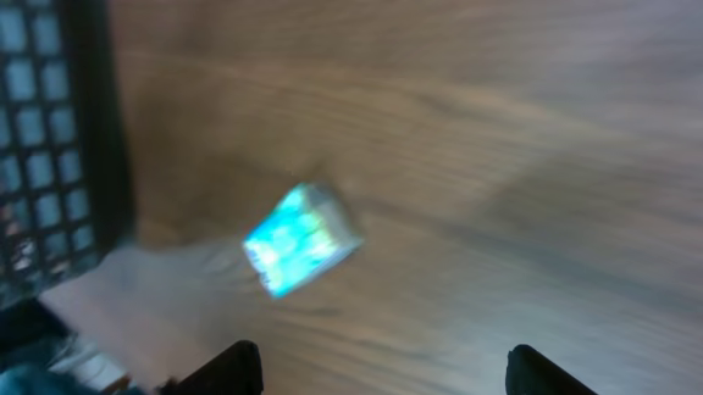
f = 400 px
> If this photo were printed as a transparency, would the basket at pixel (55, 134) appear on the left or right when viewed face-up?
Left.
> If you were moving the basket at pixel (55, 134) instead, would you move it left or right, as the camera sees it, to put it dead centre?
Right.
